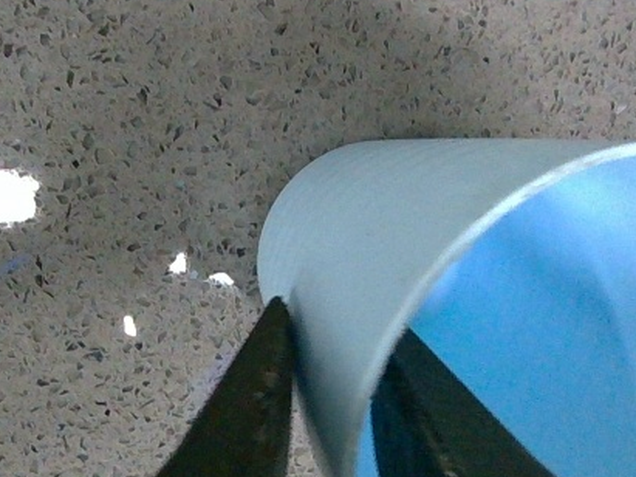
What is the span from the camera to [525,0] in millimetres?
162

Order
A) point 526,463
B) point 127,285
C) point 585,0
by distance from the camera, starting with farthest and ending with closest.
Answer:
point 585,0
point 127,285
point 526,463

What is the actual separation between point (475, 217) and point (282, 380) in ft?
0.11

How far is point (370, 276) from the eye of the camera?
8.2cm

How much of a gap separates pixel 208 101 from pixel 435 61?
0.194ft

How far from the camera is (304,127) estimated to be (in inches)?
5.86

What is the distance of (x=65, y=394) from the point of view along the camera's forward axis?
0.474 ft

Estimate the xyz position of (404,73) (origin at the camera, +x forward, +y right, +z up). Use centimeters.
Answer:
(15.5, 2.1, 4.1)

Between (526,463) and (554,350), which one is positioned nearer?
(526,463)

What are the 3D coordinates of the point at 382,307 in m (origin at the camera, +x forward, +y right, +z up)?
(0.075, 0.008, -0.008)

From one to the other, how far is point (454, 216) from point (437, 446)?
0.03 meters

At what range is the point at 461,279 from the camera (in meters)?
0.16

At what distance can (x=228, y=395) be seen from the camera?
76 mm

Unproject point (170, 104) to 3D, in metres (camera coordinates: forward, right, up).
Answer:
(0.136, -0.033, 0.030)

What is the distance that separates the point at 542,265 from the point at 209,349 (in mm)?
80

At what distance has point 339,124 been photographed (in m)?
0.15

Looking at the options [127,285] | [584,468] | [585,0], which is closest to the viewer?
[584,468]

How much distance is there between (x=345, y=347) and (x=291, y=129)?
80 millimetres

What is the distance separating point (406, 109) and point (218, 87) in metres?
0.05

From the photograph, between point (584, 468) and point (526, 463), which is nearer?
point (526, 463)

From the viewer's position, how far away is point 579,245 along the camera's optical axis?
0.417 feet

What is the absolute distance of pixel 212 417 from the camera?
72 mm

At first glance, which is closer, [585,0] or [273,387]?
[273,387]
